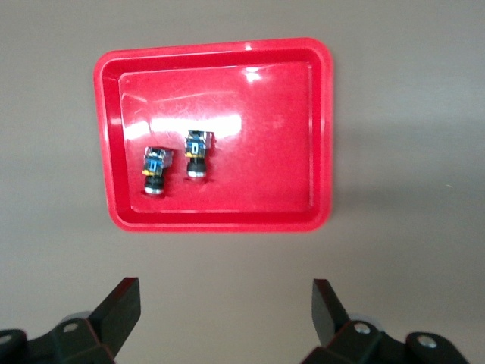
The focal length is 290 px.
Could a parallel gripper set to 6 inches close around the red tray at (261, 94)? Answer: No.
